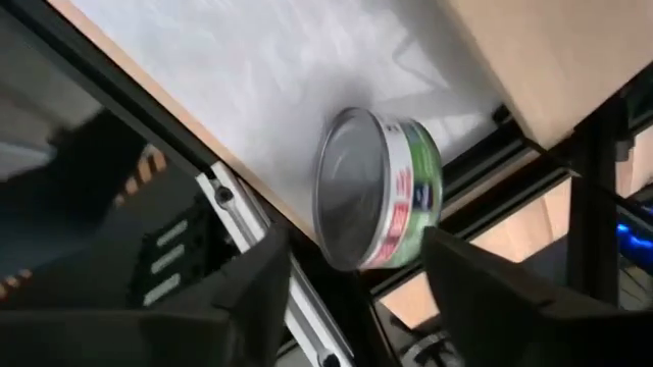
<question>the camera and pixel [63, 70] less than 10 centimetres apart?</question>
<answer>no</answer>
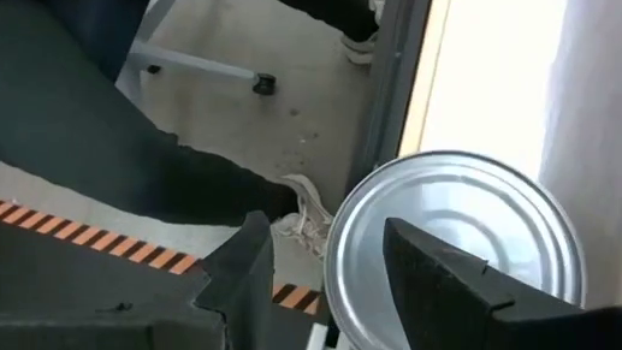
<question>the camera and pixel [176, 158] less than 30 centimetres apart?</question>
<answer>no</answer>
